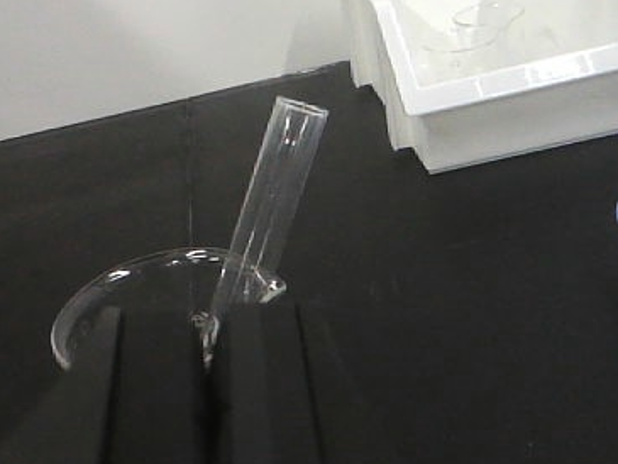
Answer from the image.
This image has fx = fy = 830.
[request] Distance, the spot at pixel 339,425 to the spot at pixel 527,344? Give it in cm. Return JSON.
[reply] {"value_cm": 32.3}
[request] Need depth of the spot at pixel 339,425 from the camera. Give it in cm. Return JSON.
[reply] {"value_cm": 8.9}
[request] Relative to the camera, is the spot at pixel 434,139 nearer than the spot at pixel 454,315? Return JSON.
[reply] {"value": false}
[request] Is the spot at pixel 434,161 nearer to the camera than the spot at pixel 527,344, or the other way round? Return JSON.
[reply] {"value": "spot at pixel 527,344"}
